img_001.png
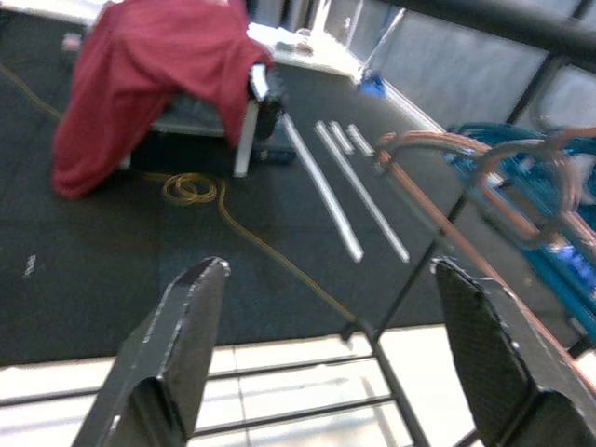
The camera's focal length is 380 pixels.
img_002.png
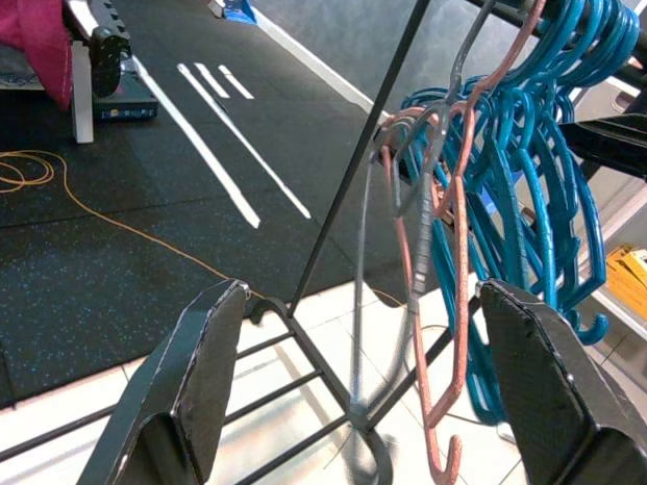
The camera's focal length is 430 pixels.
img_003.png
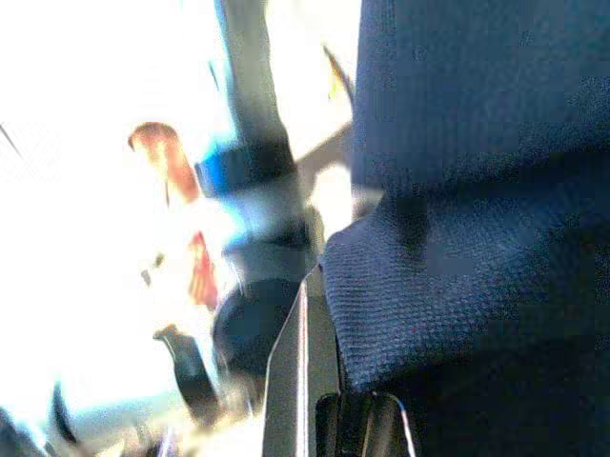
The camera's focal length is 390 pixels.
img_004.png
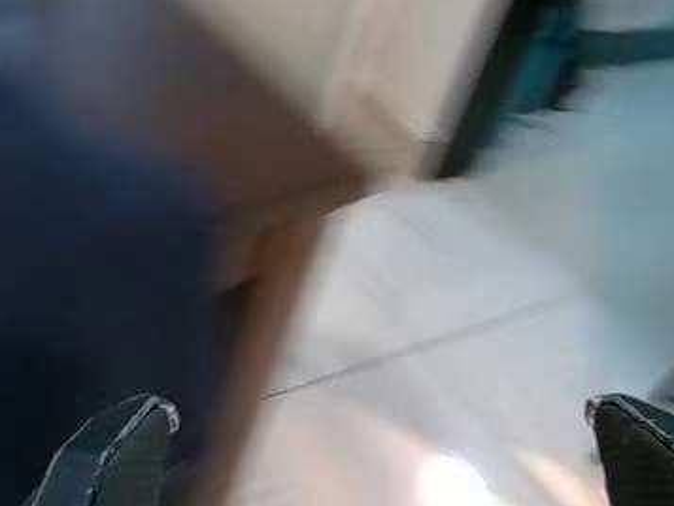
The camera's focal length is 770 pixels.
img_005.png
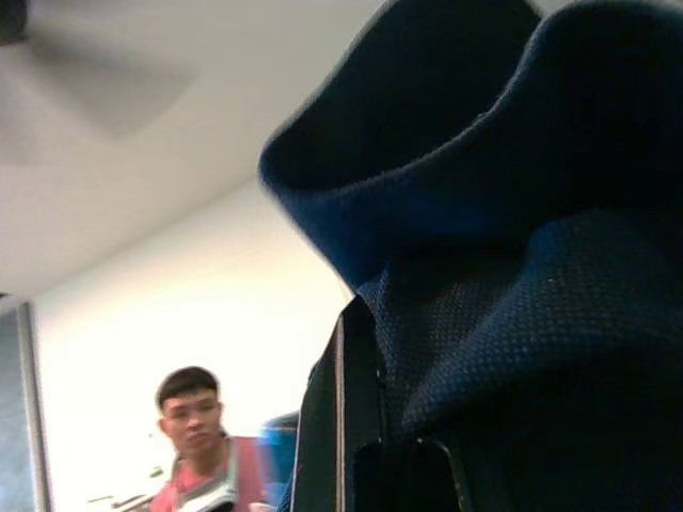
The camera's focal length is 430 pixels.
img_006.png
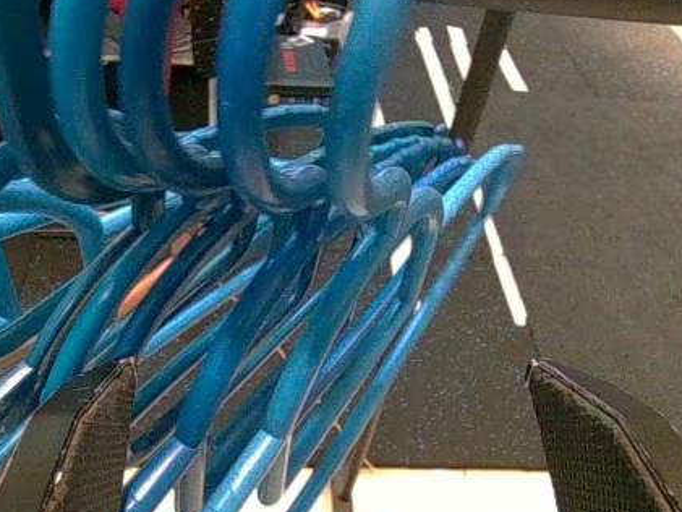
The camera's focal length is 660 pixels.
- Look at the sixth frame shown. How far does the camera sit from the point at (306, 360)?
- 0.133 m
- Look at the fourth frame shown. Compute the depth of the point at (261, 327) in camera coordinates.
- 0.508 m
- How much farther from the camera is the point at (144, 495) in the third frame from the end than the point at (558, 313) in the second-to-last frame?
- 0.037 m
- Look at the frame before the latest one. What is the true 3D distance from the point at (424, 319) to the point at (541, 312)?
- 0.021 m
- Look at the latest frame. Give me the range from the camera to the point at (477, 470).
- 0.920 m
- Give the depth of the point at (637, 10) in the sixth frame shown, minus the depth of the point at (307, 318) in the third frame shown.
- 0.021 m
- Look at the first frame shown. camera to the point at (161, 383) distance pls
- 0.066 m
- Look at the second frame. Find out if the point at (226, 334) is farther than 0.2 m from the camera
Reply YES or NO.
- NO
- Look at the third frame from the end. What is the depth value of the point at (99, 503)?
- 0.078 m
